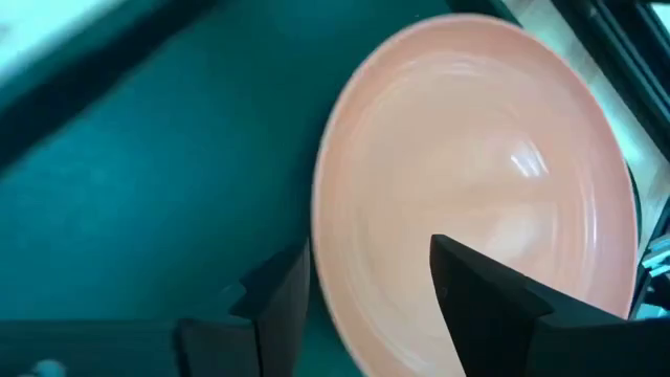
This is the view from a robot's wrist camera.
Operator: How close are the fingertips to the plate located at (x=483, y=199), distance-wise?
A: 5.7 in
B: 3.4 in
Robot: A: 5.7 in
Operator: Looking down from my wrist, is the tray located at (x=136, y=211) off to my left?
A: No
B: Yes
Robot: B: Yes
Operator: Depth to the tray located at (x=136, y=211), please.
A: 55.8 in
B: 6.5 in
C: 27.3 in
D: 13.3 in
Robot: B: 6.5 in
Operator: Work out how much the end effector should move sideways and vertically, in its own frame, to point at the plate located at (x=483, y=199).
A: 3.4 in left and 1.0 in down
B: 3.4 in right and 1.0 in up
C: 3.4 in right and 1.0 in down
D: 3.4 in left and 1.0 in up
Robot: C: 3.4 in right and 1.0 in down
